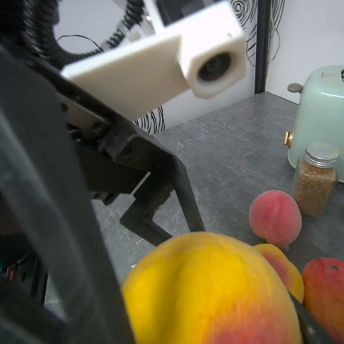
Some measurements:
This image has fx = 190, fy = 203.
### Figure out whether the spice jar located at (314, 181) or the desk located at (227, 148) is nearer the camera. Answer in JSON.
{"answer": "spice jar"}

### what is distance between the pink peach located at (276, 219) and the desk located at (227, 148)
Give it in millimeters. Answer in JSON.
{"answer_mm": 264}

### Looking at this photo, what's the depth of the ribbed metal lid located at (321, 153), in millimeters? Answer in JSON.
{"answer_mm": 262}

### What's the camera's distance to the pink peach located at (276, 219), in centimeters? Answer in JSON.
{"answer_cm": 25.8}

